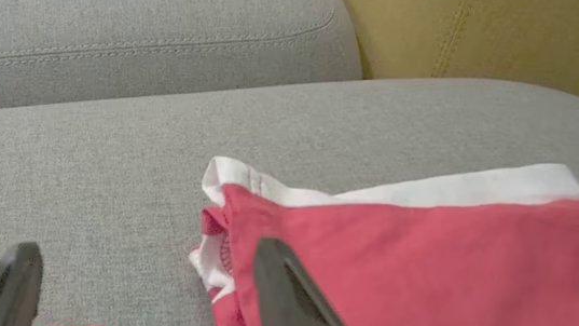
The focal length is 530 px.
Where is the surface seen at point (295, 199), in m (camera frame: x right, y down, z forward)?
(0.002, 0.013, 0.194)

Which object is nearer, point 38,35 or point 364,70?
point 38,35

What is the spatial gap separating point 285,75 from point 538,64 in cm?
18.9

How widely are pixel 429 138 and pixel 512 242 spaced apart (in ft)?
0.39

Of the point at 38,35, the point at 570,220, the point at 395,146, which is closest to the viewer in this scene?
the point at 570,220

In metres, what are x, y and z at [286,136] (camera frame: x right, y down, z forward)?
(-0.003, -0.014, 0.294)

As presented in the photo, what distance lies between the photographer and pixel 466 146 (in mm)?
311

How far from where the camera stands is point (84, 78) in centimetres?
41.1

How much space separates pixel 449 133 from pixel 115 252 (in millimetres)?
197

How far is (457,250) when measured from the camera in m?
0.19

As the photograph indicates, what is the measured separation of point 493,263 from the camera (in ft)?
0.62

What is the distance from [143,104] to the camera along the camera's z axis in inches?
12.49

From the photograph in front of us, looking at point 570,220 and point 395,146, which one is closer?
point 570,220

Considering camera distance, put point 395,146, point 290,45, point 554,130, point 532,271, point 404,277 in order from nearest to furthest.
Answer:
point 404,277
point 532,271
point 395,146
point 554,130
point 290,45

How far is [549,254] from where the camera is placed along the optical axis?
0.20m

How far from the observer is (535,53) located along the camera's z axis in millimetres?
469

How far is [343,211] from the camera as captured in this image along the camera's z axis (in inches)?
7.54

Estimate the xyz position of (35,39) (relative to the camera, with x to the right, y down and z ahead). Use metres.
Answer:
(-0.202, -0.103, 0.403)

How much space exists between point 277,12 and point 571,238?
31.9 centimetres

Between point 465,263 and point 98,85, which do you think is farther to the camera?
point 98,85

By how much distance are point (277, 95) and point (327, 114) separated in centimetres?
3.9

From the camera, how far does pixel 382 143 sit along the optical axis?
30.0 cm
